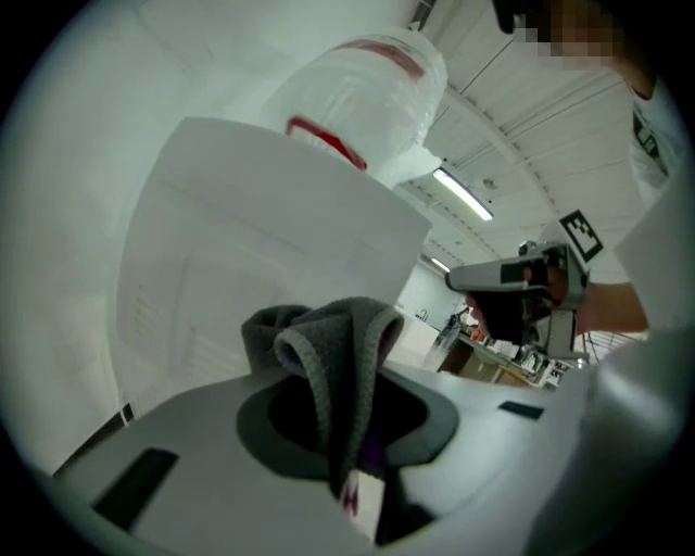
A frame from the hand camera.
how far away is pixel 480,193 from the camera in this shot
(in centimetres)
200.1 cm
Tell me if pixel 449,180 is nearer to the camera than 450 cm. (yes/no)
Yes
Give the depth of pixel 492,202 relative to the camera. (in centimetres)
199.1 cm
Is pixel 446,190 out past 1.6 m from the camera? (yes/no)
Yes
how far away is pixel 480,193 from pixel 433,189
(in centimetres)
84.1 cm
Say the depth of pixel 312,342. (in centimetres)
6.2 cm
